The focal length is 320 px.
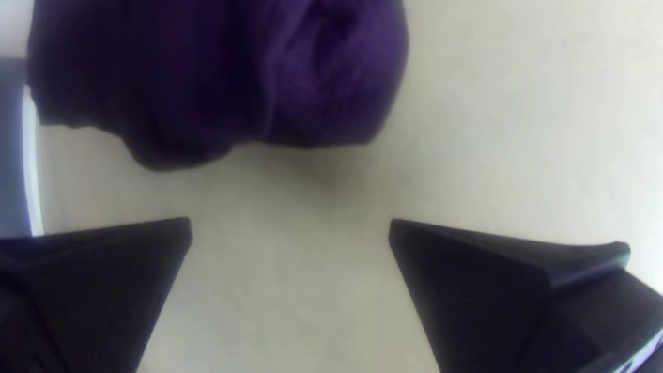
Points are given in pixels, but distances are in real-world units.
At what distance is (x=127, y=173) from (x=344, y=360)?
9.32 inches

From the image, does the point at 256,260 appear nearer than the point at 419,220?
No

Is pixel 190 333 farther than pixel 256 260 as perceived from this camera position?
Yes

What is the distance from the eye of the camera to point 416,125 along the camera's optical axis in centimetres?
12.9

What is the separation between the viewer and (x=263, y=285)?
0.595 feet

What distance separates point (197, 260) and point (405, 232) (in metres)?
0.162

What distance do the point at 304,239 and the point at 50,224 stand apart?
24.87 inches

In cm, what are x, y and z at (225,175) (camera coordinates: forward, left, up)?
(18.5, 6.3, 0.6)

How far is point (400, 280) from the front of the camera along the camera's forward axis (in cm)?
14.1

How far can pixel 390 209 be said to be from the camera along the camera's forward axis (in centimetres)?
13.9

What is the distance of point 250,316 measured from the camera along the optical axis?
0.624 ft

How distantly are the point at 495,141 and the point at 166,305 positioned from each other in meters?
0.271

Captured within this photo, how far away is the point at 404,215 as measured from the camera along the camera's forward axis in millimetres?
137

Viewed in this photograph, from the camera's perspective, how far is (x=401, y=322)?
5.63 inches

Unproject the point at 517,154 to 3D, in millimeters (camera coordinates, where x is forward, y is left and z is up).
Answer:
(111, -73, 10)

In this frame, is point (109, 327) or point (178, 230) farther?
point (178, 230)

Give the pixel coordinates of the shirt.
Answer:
(216, 41)

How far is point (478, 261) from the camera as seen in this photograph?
67 millimetres
